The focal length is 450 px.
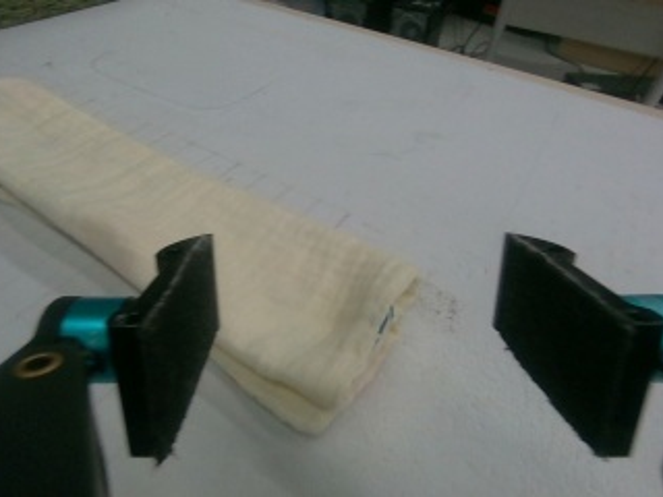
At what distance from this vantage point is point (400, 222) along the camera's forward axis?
0.810ft

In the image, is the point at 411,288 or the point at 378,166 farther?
the point at 378,166

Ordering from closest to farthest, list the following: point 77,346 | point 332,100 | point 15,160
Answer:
point 77,346 < point 15,160 < point 332,100

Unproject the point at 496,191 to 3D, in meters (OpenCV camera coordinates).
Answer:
(0.099, -0.035, 0.277)

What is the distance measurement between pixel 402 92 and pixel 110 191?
0.246m

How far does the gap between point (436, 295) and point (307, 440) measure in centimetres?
9.1

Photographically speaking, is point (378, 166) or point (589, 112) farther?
point (589, 112)

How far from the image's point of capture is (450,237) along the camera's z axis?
24.2 centimetres

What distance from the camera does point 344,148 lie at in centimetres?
29.8

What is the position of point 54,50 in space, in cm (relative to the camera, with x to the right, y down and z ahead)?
(-23.9, -17.1, 37.6)

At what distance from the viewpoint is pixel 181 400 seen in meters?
0.081

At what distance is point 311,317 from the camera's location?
0.180 meters

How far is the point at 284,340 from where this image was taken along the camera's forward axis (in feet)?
0.545

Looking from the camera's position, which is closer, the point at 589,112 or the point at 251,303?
the point at 251,303

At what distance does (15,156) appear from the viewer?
0.228 m

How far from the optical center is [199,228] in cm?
20.3

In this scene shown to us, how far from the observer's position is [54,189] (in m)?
0.205

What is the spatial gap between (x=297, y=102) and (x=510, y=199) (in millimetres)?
169

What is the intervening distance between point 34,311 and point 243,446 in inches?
4.25

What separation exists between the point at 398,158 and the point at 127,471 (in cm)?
22.8

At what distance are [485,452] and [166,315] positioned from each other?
0.133 metres

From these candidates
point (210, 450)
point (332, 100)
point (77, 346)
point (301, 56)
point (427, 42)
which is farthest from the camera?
point (427, 42)

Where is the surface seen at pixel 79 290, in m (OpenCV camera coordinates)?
(-0.111, 0.019, 0.193)
